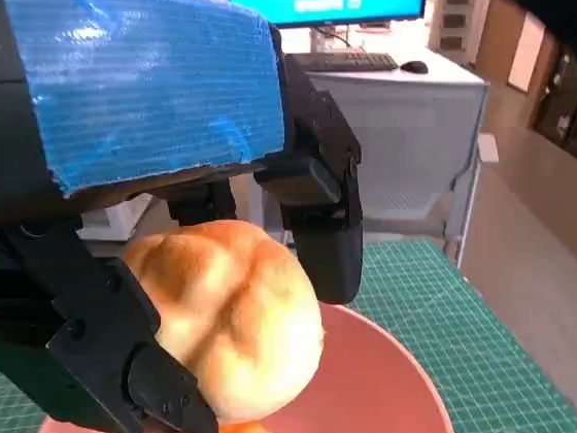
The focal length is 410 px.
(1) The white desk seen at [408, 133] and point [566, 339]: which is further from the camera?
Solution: point [566, 339]
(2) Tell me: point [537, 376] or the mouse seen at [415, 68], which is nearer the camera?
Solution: point [537, 376]
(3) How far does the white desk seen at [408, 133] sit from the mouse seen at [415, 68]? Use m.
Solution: 0.261 metres
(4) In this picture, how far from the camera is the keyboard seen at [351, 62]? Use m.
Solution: 1.159 metres
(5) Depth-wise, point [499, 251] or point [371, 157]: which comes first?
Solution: point [371, 157]
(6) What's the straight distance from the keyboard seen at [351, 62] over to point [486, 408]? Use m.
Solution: 1.034 metres
